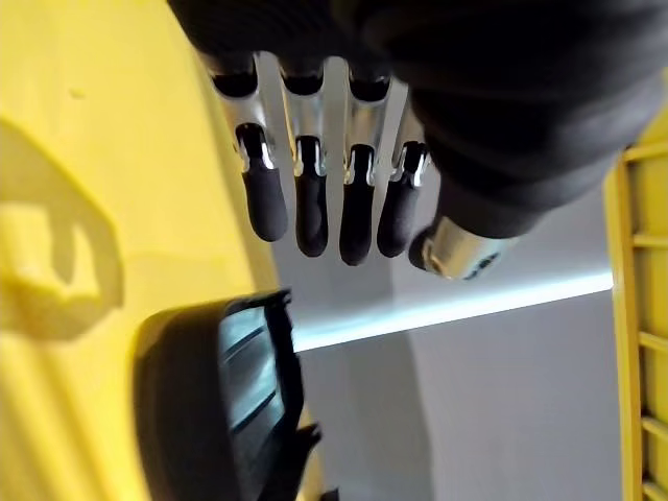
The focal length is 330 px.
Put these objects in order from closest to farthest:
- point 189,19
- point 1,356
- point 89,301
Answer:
1. point 189,19
2. point 1,356
3. point 89,301

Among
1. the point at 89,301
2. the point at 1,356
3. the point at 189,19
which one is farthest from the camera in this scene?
the point at 89,301

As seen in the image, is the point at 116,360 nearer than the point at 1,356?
No

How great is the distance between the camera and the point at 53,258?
0.147m

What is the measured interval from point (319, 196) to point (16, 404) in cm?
14.0

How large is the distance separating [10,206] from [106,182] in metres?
0.072

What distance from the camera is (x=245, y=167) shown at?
13.1 cm

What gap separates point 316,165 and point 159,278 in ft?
0.529

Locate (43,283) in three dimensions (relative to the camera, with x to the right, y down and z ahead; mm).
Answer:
(-127, 6, 140)

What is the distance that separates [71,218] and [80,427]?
0.324 ft

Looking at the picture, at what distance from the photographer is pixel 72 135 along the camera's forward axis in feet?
0.564

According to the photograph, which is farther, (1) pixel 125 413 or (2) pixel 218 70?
(1) pixel 125 413

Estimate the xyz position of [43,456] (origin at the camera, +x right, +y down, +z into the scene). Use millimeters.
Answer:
(-115, 73, 125)

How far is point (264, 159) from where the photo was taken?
13.1 centimetres

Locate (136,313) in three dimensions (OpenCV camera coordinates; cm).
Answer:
(-12.6, 2.7, 20.2)

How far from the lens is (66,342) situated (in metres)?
0.148

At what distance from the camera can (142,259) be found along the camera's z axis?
0.723 feet

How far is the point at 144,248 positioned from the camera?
22.5 cm

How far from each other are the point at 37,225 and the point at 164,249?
0.112m

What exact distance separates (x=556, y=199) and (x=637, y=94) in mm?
20

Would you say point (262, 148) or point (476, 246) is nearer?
point (476, 246)

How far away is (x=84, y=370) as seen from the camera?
15.4cm

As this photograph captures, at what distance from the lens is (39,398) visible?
0.128m
